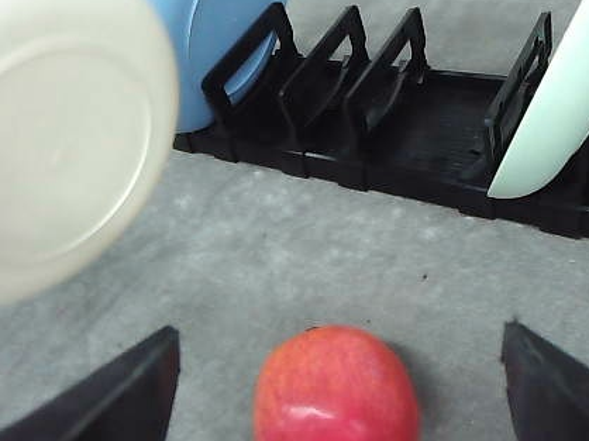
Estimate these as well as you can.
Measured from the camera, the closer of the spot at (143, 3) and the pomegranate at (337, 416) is the pomegranate at (337, 416).
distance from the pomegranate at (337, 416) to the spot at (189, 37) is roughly 10.6 inches
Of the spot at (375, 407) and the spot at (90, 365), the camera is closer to the spot at (375, 407).
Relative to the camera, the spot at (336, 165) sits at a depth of 17.2 inches.
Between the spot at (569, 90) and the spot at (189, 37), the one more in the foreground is the spot at (569, 90).
